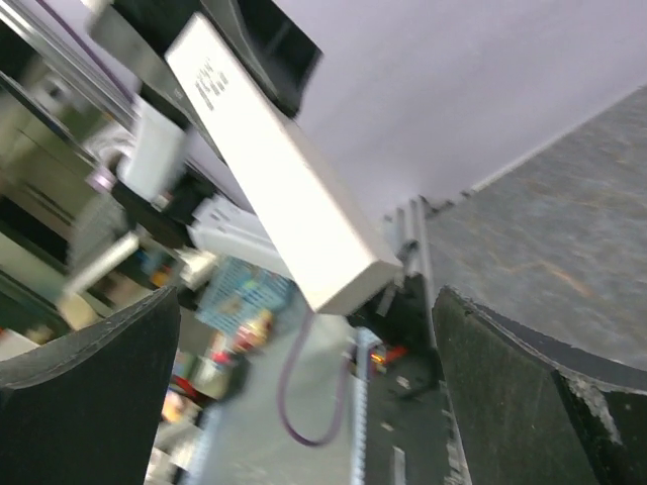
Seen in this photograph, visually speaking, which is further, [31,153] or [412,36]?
[31,153]

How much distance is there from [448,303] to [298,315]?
2.352 ft

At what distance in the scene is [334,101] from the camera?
28.77 inches

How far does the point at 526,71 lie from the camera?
0.67m

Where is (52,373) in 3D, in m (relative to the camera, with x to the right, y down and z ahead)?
(-0.048, 0.023, 0.075)

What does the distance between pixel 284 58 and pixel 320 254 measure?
0.401ft

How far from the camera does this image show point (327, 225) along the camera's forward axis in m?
0.15

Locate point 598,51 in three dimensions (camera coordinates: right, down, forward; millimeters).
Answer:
(399, -278, 640)

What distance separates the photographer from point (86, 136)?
0.71 m

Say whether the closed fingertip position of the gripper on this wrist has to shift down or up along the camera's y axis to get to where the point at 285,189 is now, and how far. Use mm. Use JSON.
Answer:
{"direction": "up", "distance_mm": 37}

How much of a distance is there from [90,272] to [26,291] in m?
3.91

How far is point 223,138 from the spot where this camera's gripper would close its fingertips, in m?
0.08

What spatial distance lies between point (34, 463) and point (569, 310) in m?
0.48

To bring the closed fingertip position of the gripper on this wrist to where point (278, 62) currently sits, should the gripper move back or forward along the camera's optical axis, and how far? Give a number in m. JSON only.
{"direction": "forward", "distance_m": 0.062}

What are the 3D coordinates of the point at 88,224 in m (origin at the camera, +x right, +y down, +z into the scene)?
(-0.510, -0.038, 0.930)

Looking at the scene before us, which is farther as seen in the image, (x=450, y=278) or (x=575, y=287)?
(x=450, y=278)

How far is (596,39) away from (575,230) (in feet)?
1.05

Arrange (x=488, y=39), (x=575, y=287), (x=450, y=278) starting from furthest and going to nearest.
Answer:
1. (x=488, y=39)
2. (x=450, y=278)
3. (x=575, y=287)

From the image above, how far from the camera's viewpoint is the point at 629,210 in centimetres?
47.6

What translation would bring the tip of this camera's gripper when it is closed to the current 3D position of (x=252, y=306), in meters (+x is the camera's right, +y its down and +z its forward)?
(-0.144, 0.118, 0.765)

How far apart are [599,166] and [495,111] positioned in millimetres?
210

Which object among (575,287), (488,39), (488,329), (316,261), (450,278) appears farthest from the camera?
(488,39)

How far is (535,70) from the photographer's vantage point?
66.6cm

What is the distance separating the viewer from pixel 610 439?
62mm

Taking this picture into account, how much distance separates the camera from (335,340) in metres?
0.69

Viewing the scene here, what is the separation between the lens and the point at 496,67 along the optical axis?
0.67 metres

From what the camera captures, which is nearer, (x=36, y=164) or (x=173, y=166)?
(x=173, y=166)
